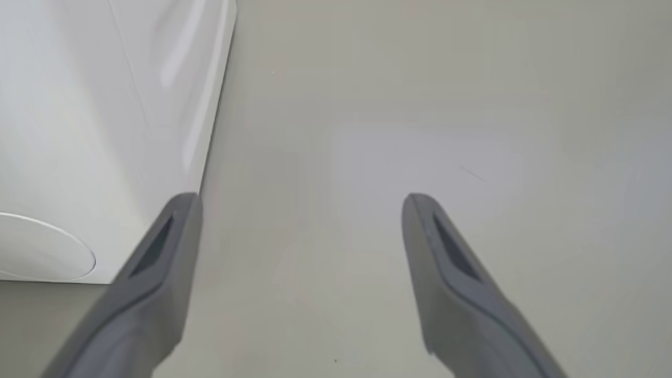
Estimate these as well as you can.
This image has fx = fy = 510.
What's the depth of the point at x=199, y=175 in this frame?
About 46.6 centimeters
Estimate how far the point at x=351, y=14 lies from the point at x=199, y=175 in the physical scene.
About 32.5 centimeters
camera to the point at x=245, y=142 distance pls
About 51.7 centimeters
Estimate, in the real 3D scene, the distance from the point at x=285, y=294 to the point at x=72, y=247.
About 16.6 centimeters
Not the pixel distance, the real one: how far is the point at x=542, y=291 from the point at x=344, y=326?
About 16.1 centimeters
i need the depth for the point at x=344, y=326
About 40.8 centimeters
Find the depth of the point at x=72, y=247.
About 34.4 centimeters
